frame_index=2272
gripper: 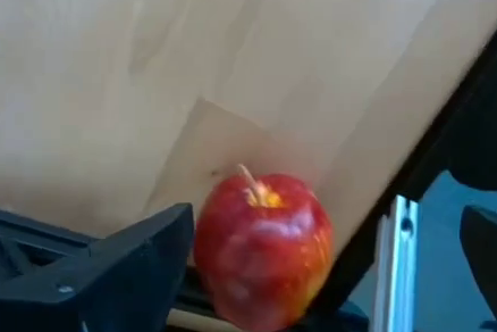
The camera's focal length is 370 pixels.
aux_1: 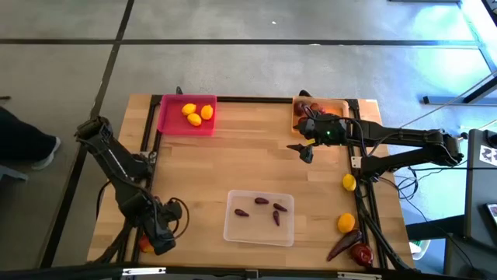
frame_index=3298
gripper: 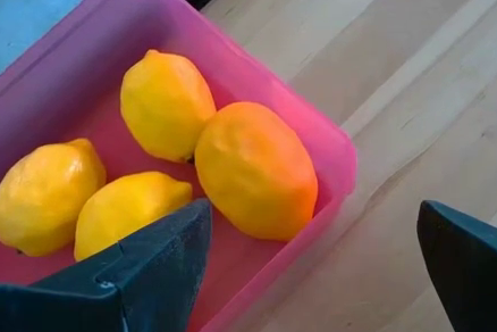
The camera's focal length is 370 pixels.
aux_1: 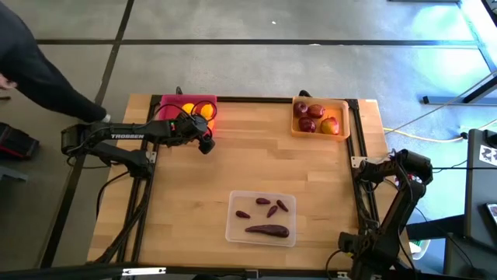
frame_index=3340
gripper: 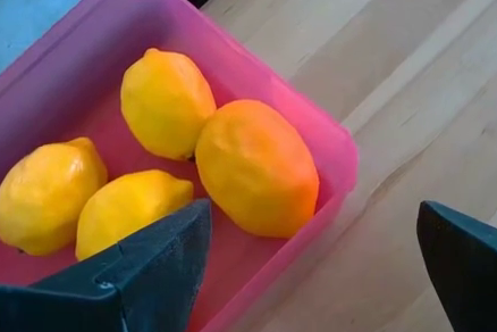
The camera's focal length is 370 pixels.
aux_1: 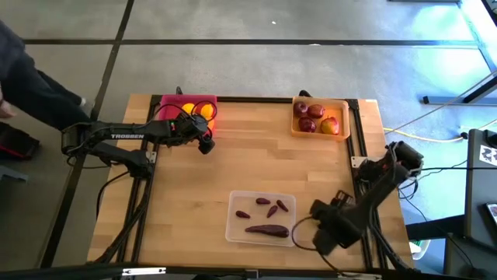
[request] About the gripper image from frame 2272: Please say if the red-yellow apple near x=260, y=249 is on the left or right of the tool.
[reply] Looks like left.
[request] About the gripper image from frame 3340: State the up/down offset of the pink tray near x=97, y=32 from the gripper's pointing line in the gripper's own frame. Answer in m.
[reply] I'd say 0.050 m up.
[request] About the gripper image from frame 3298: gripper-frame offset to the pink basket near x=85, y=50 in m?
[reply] Approximately 0.132 m to the left, 0.040 m up and 0.137 m forward.
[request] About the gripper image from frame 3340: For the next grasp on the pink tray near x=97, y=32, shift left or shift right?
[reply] Left, judging by the image.
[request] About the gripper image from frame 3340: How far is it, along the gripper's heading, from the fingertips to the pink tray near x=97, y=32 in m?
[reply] About 0.138 m.
